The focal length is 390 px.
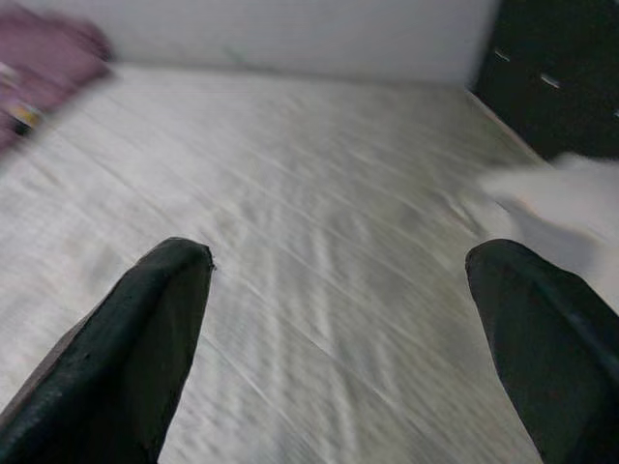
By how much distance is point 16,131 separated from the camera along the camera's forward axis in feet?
2.787

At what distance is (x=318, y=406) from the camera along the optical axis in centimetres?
43.4

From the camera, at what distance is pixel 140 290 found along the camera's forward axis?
69 millimetres

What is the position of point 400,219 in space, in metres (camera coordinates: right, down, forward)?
(0.167, -0.016, 0.733)

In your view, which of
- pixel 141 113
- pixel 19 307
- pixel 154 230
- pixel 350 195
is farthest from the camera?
pixel 141 113

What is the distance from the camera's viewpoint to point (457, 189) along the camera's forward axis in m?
0.837

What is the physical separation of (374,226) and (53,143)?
72.1 centimetres

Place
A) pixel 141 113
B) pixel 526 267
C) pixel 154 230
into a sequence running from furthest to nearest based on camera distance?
pixel 141 113 > pixel 154 230 > pixel 526 267

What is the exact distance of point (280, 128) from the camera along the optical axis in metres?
1.012

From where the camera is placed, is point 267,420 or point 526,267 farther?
point 267,420

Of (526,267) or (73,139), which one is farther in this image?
(73,139)

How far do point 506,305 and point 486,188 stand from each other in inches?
26.29

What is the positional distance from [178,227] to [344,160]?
0.411 m

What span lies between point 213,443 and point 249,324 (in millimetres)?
151

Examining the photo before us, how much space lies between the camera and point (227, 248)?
629mm

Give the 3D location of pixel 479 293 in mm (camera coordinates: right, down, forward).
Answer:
(43, 16, 99)

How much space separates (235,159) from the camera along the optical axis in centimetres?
86.5

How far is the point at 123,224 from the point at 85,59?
2.508ft

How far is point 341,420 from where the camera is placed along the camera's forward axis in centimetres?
42.3

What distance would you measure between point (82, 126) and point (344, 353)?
84.0cm

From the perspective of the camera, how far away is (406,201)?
2.569 ft

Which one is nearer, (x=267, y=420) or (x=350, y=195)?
(x=267, y=420)

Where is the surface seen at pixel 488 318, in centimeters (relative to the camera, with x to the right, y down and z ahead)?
(4.3, 2.2, 9.5)
